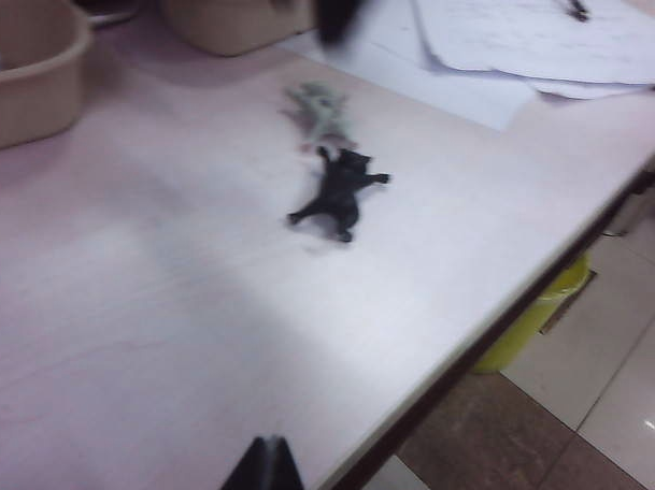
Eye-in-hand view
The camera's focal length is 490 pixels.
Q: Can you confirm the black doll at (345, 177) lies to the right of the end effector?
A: Yes.
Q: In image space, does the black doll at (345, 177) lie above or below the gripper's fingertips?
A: Above.
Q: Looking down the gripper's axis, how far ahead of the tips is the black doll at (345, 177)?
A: Approx. 6.9 inches.
